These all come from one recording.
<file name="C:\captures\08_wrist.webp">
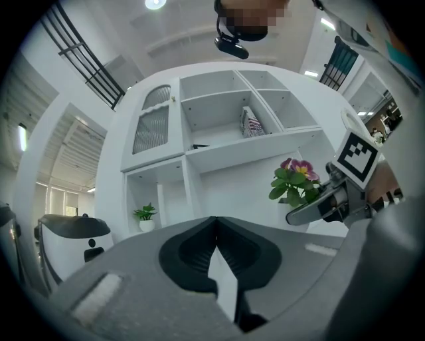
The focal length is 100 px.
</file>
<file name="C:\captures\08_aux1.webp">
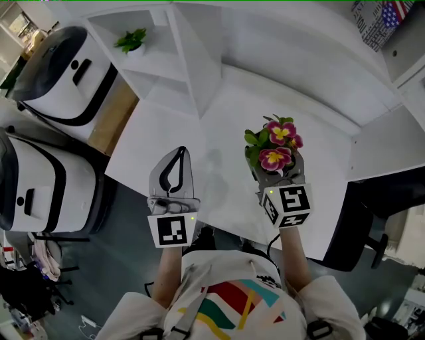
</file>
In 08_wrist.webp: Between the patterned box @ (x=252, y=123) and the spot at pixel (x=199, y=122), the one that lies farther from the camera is the spot at pixel (x=199, y=122).
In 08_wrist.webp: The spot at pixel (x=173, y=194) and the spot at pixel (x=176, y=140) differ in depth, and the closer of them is the spot at pixel (x=176, y=140).
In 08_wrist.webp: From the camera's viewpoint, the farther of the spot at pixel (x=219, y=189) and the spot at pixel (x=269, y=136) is the spot at pixel (x=219, y=189).
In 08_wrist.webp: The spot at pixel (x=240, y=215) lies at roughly 50.9 centimetres from the camera.
